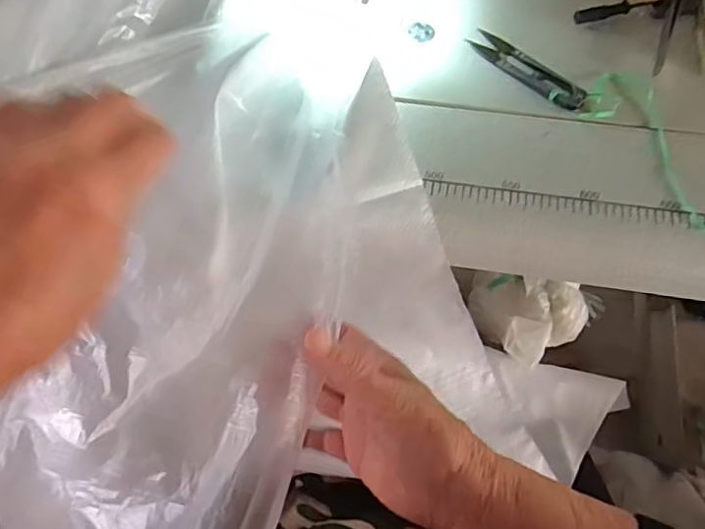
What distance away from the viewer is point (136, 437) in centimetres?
32.3

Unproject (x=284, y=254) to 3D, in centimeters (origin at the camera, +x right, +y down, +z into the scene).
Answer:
(-3.8, -0.6, 33.0)

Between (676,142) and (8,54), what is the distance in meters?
0.439

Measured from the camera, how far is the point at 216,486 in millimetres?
297

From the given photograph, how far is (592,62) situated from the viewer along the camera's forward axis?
1.390ft

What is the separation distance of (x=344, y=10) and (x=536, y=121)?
168 millimetres

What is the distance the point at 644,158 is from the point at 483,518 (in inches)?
9.82

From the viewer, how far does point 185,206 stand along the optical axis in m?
0.362

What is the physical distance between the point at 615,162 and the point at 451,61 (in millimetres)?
137

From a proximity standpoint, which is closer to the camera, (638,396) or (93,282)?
(93,282)

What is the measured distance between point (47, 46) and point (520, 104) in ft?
1.051

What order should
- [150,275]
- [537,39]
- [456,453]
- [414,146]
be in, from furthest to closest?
[537,39] → [414,146] → [150,275] → [456,453]

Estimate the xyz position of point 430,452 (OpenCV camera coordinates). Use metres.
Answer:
(0.039, 0.094, 0.293)

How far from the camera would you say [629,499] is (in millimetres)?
811

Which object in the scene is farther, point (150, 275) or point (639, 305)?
point (639, 305)

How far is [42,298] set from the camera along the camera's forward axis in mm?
198

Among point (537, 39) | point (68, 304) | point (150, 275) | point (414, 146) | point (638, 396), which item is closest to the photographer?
point (68, 304)

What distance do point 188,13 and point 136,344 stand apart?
9.38 inches

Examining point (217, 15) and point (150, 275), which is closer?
point (150, 275)

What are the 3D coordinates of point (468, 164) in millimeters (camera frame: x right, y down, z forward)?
(77, -66, 387)

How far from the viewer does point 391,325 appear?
0.440 metres

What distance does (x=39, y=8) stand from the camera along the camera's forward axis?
392 millimetres

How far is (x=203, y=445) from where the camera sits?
0.308m
